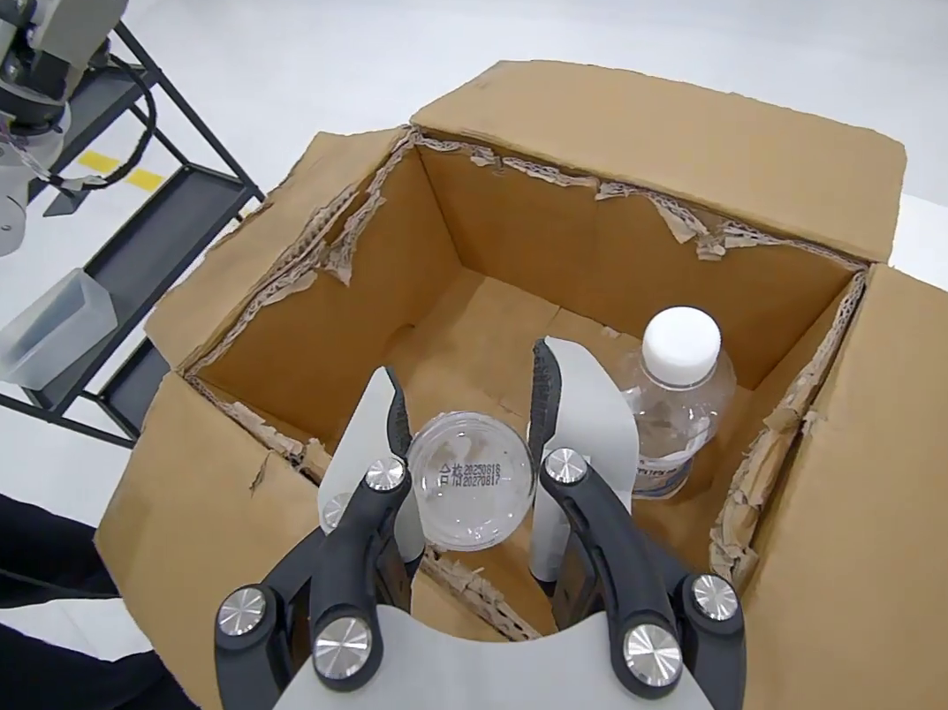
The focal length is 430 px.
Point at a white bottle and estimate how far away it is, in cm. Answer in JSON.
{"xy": [676, 383], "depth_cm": 17.9}
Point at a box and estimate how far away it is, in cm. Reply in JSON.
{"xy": [892, 493], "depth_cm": 15.7}
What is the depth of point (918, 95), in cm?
126.2
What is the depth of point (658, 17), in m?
1.728
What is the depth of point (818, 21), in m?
1.525
